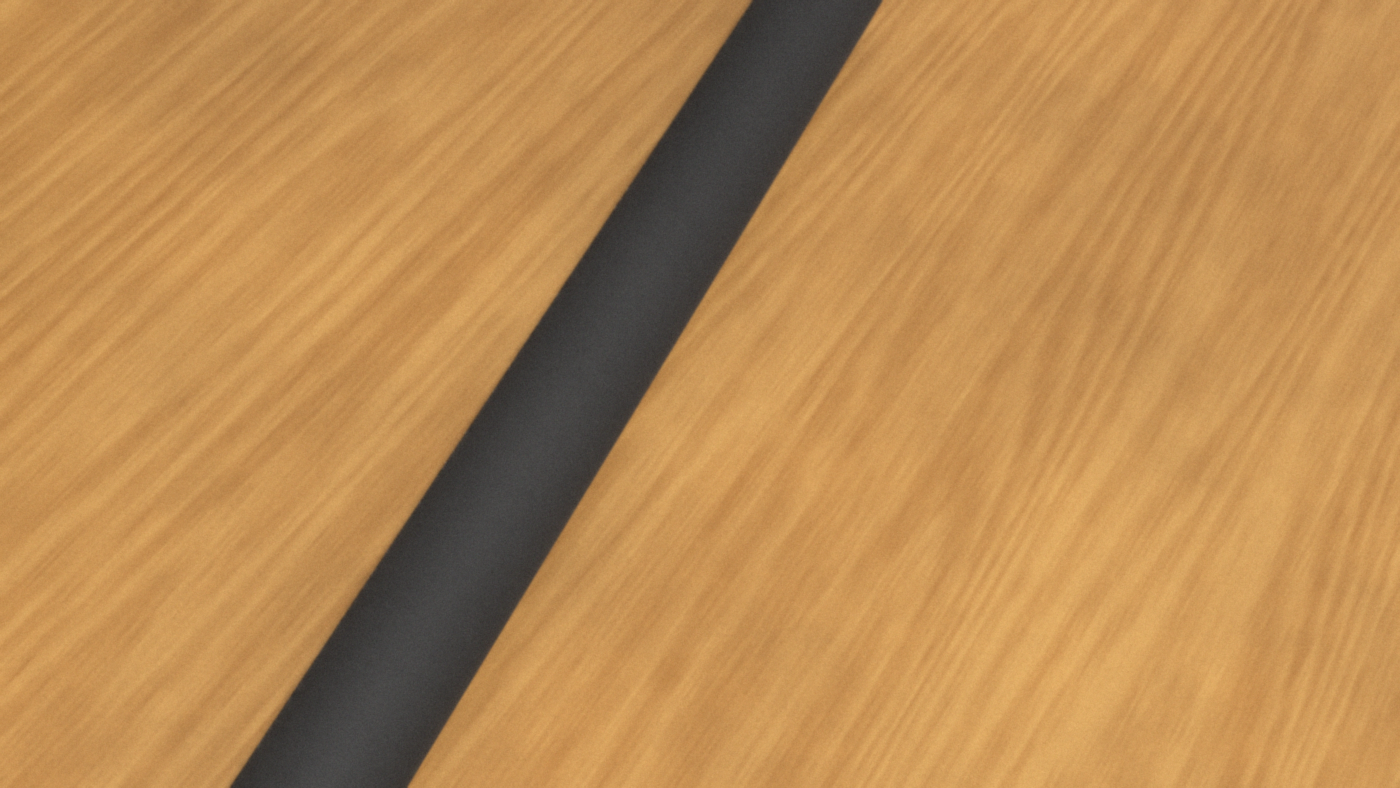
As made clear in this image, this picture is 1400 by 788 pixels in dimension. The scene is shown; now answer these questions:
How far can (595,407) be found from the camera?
1.809ft

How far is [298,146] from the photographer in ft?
1.978

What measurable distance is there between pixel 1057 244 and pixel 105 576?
0.792ft

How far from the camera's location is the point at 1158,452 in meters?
0.629

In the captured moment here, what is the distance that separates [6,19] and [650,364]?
0.495 feet

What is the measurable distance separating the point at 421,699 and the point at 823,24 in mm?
211

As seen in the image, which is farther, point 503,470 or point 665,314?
point 665,314

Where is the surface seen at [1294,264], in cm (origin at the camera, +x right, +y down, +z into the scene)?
(13.7, -3.0, 68.5)

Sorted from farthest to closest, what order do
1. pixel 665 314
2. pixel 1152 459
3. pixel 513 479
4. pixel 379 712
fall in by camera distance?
pixel 1152 459, pixel 665 314, pixel 513 479, pixel 379 712

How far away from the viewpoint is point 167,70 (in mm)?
604

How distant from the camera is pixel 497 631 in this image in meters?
0.521

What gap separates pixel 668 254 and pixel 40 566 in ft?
0.456

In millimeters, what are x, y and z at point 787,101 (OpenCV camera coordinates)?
(18, -62, 625)

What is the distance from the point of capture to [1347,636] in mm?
613

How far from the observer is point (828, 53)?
25.31 inches

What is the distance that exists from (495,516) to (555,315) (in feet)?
0.187

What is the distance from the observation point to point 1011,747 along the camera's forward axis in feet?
1.849

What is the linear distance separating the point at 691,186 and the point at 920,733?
12.0cm

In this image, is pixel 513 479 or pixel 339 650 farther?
pixel 513 479

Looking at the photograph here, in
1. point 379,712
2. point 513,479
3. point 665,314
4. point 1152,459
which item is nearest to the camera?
point 379,712

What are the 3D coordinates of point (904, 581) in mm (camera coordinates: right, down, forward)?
(40, 37, 582)

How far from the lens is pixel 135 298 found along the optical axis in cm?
56.3

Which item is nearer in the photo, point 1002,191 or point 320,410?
point 320,410
